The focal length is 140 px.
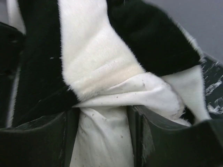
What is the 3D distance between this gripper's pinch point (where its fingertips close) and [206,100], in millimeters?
286

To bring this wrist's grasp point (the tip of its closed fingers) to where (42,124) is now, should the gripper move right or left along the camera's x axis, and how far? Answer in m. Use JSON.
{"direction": "left", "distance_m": 0.030}

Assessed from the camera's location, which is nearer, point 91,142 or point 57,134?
point 57,134

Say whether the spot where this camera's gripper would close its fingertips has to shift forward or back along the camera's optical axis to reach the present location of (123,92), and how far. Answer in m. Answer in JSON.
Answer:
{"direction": "back", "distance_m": 0.036}

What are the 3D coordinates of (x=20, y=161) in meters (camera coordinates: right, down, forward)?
(-0.035, 0.029, 0.052)

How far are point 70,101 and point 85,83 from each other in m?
0.017

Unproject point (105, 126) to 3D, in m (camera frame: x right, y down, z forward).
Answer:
(-0.005, 0.034, 0.110)

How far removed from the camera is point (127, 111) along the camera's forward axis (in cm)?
12.7

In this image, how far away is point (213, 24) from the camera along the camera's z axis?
1.295 ft

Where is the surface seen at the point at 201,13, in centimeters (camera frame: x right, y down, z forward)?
(27.2, -21.6, 41.1)

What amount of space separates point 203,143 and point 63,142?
81 mm

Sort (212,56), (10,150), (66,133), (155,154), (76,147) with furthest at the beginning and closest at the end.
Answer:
1. (212,56)
2. (76,147)
3. (66,133)
4. (155,154)
5. (10,150)

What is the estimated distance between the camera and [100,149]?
112 millimetres

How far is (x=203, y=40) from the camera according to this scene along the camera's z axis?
43.1cm

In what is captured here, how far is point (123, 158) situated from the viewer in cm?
11.0

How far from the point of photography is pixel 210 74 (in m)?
0.365

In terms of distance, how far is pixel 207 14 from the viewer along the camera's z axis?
1.303 ft

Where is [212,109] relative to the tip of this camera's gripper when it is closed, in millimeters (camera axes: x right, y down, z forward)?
(233, 39, 155)

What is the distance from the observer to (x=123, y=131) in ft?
0.375

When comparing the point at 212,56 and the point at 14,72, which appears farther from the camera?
the point at 212,56

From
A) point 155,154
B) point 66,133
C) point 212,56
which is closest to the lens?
point 155,154

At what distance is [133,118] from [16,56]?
11.7 centimetres

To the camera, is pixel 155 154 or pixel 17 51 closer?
pixel 155 154

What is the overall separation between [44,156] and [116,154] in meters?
0.062

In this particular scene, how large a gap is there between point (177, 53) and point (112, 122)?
3.09 inches

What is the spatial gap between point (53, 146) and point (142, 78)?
0.262 feet

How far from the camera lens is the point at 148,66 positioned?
0.120 m
